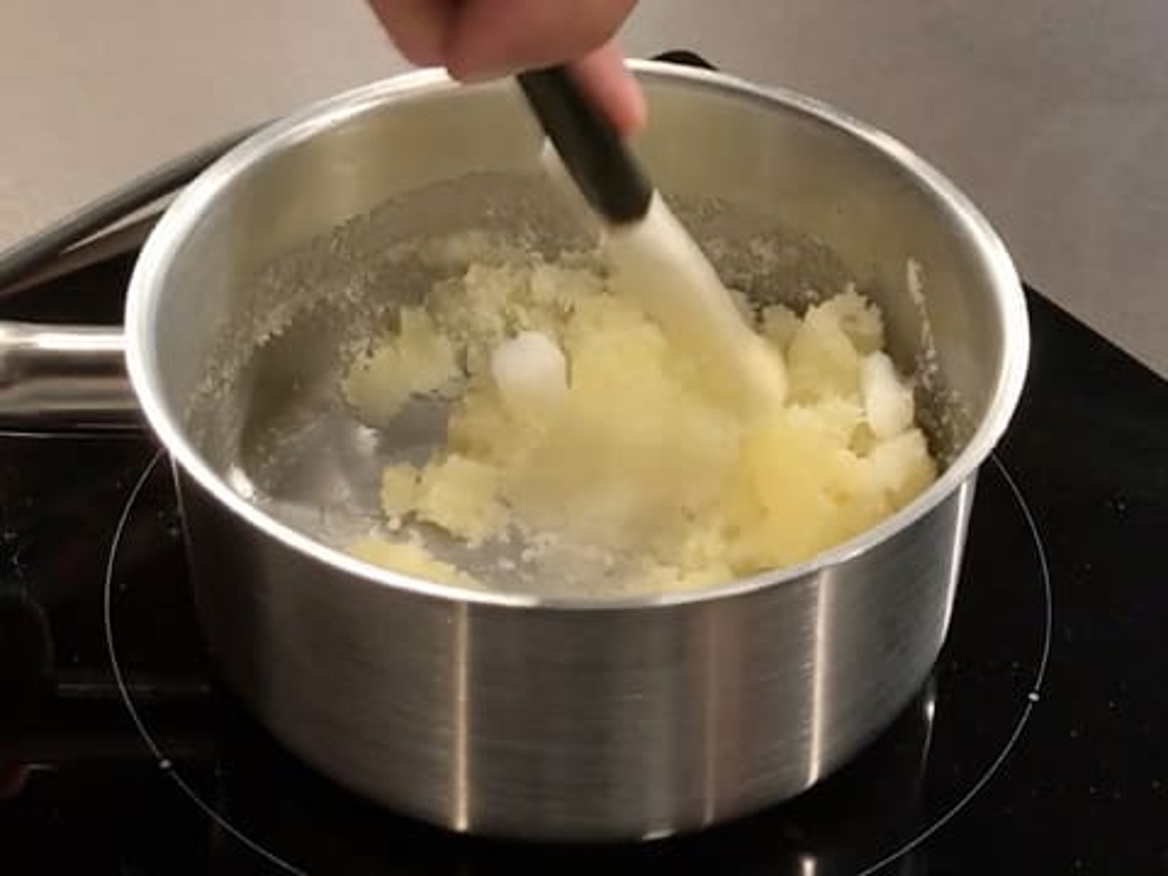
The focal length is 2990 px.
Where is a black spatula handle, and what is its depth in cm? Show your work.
Location: (587, 144)
Opposite edges: (534, 71), (638, 217)
Apparent span = sqrt((638 - 534)^2 + (217 - 71)^2) = 179 px
True span ≈ 3.6 cm
Distance = focal length * true span / apparent span = 2990 * 3.6 / 179 = 60.1 cm
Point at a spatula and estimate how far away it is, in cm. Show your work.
Location: (653, 244)
Opposite edges: (531, 71), (767, 407)
Apparent span = sqrt((767 - 531)^2 + (407 - 71)^2) = 411 px
True span ≈ 8.7 cm
Distance = focal length * true span / apparent span = 2990 * 8.7 / 411 = 63.3 cm
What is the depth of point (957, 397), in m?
0.68
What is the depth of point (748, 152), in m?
0.70
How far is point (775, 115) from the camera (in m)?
0.69
